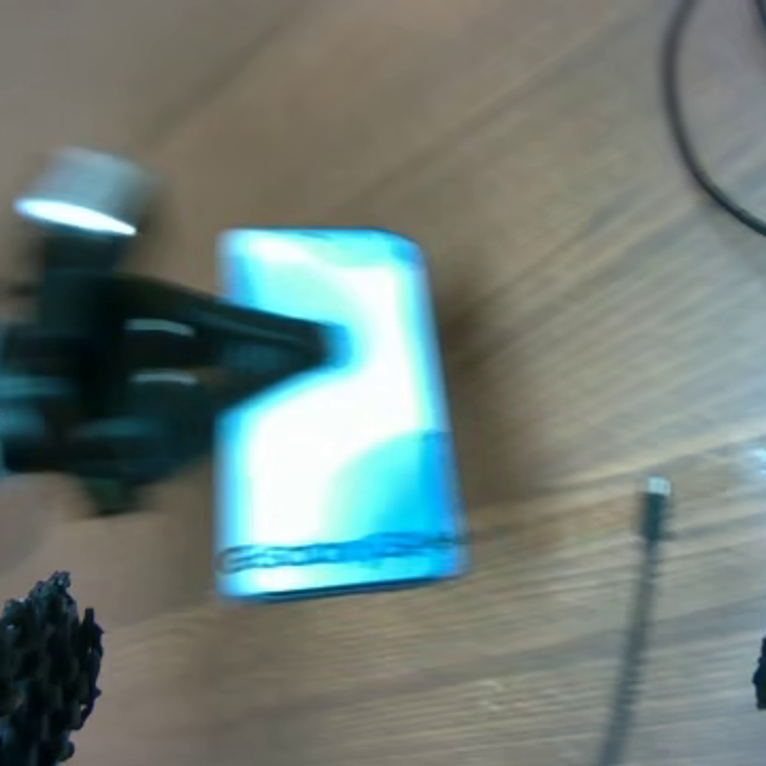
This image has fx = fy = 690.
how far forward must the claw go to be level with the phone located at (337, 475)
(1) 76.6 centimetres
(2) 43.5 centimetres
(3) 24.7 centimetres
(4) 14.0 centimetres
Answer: (4)
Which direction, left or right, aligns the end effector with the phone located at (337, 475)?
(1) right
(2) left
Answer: (2)
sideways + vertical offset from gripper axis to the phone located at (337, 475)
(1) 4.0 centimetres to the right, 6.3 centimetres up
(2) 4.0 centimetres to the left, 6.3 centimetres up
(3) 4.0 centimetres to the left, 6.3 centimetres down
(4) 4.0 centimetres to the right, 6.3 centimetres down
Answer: (3)
